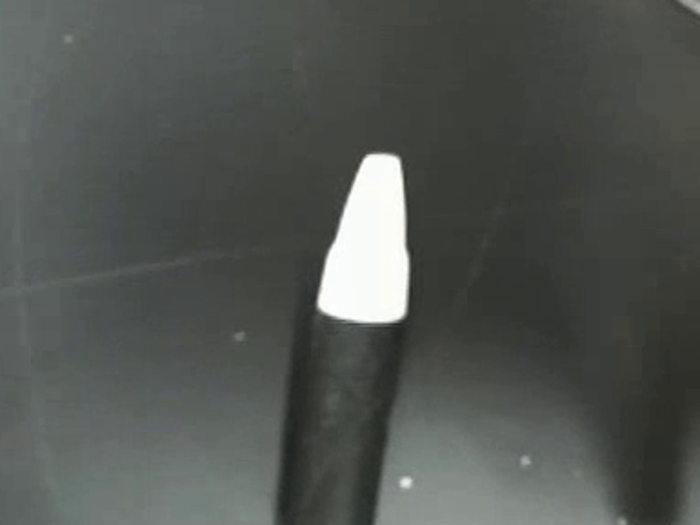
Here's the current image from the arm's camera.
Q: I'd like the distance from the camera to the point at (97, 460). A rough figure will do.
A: The estimated depth of the point at (97, 460) from the camera is 0.17 metres.
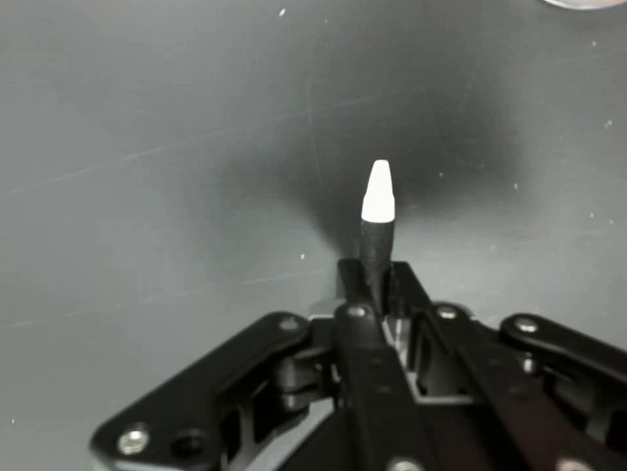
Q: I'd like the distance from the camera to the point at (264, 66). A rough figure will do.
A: The estimated depth of the point at (264, 66) from the camera is 0.18 metres.
